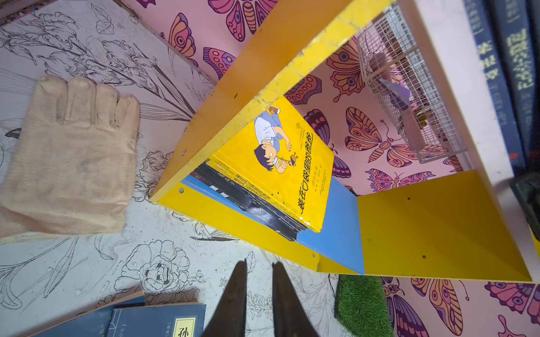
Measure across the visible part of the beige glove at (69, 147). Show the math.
Physical size ≈ 23.6 cm
Opposite edges: (64, 235), (74, 78)
Size in pixels = sqrt((74 - 64)^2 + (235 - 78)^2) = 157 px
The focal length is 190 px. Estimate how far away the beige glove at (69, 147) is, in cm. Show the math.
Depth = focal length * physical size / size in pixels = 190 * 23.6 / 157 = 28.6 cm
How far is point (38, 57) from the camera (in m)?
0.304
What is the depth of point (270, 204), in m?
0.265
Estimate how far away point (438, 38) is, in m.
0.085
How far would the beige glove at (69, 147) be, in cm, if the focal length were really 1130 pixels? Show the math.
Depth = focal length * physical size / size in pixels = 1130 * 23.6 / 157 = 169.9 cm
